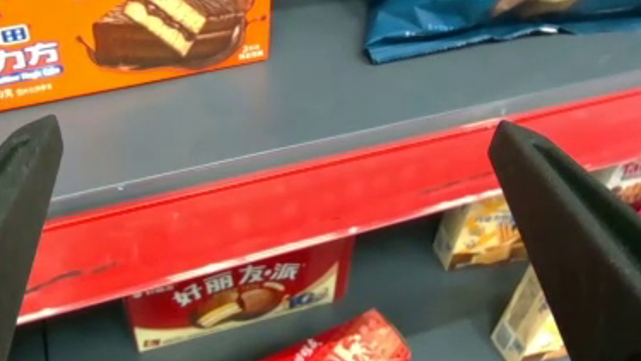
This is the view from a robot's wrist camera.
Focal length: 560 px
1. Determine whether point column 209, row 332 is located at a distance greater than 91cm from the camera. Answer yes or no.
no
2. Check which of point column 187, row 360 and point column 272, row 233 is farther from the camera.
point column 187, row 360
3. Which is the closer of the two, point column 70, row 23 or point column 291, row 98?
point column 70, row 23
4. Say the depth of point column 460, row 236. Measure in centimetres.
71.9cm
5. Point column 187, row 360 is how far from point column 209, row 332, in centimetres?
4.0cm
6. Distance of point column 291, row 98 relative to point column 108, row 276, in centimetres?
13.0cm
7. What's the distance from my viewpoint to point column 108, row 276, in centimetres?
23.6cm
